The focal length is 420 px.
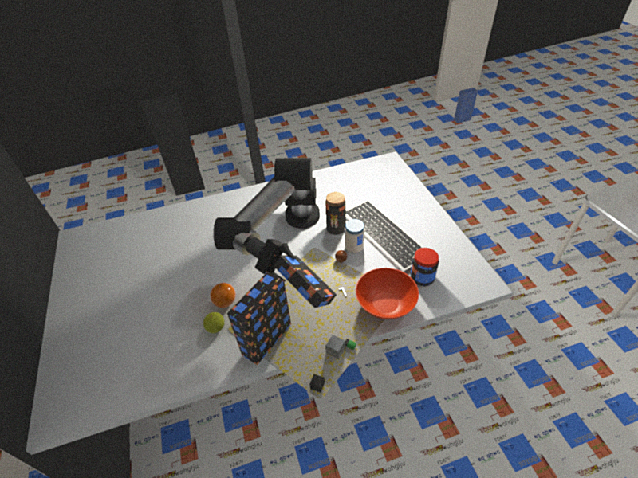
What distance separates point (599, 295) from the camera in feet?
7.050

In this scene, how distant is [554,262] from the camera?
229.8 cm

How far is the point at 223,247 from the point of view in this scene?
127.2 cm

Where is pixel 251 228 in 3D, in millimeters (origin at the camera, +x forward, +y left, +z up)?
(1273, 204, 33)

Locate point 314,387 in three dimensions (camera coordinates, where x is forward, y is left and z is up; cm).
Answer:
(110.5, 1.2, -39.1)

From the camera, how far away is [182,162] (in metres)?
2.696

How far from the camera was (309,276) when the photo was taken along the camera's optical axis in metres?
1.159

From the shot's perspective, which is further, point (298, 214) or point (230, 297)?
point (298, 214)

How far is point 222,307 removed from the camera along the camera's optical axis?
4.245ft

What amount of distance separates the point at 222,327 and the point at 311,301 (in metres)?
0.310

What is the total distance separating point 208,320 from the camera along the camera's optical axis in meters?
1.224

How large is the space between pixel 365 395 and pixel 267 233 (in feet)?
2.811

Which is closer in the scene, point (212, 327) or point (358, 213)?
point (212, 327)

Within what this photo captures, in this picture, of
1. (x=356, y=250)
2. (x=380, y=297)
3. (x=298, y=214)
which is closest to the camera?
(x=380, y=297)

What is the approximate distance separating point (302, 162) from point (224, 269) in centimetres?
46.2

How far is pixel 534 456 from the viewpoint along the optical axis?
5.379 ft

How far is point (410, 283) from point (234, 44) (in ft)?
5.120
